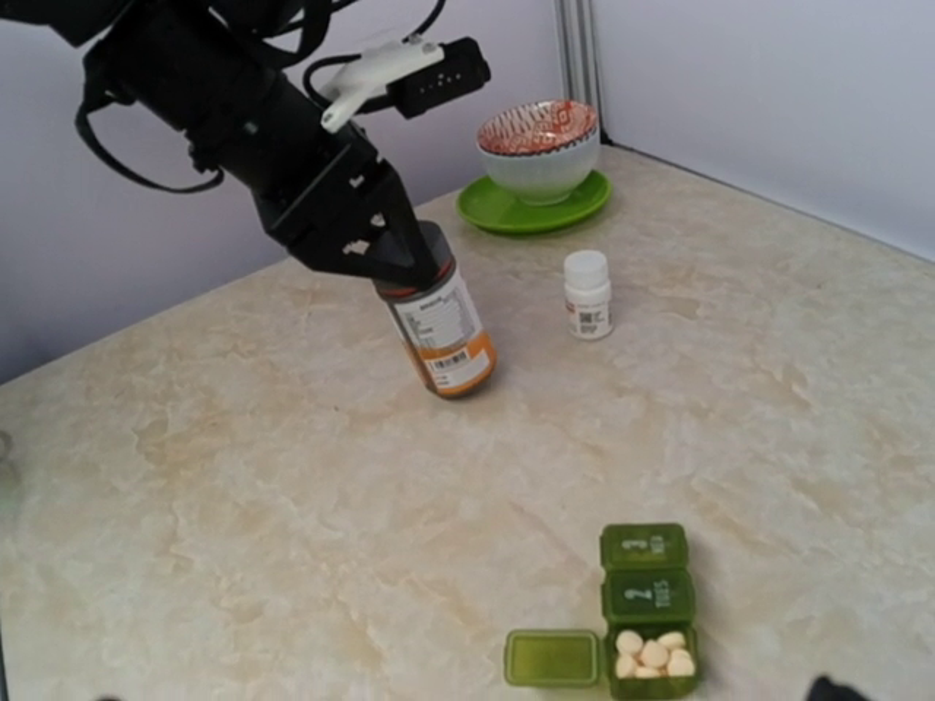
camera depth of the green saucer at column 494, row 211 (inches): 28.6
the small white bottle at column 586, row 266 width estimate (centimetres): 3.2
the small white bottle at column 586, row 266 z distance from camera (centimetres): 50.6
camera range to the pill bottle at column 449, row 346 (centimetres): 46.1
